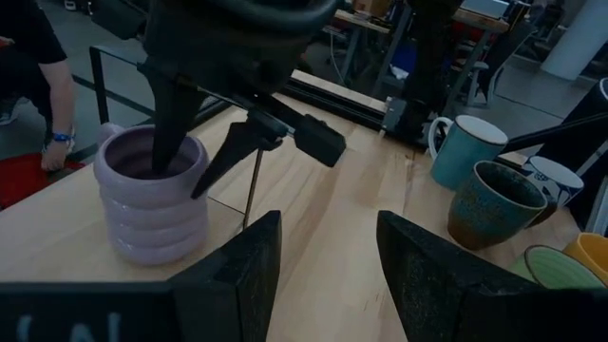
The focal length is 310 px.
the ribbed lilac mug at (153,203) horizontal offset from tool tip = left 12.4cm
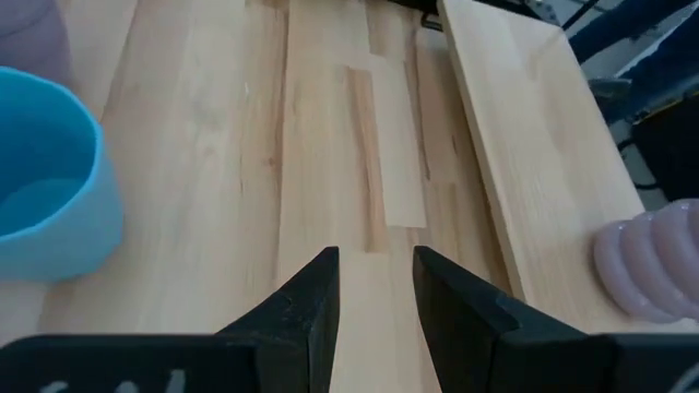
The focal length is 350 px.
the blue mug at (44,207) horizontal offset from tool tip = left 20.8cm
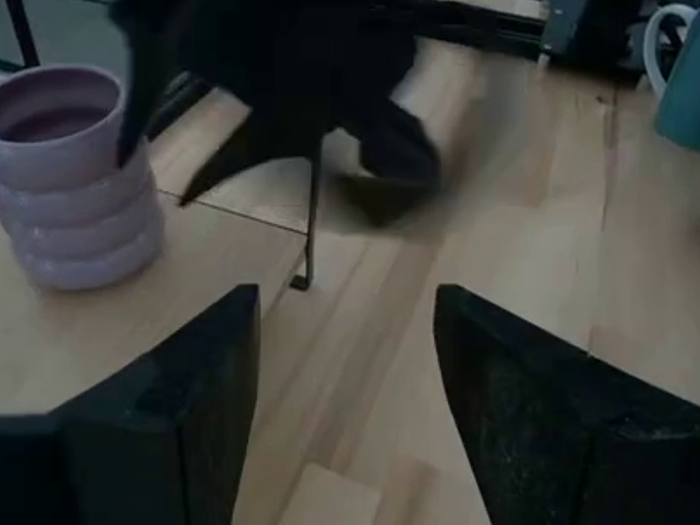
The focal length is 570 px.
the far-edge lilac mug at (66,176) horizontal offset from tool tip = left 12.6cm
